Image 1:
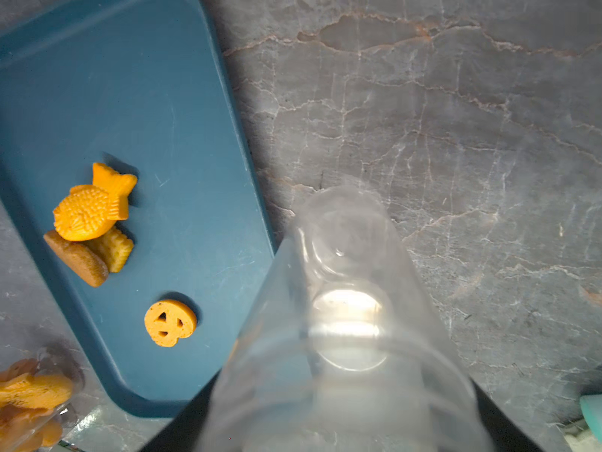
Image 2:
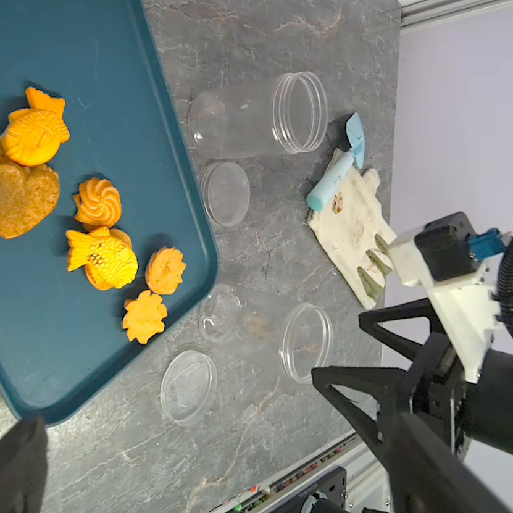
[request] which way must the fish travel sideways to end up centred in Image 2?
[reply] right
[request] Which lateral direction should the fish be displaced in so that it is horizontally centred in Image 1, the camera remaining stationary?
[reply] right
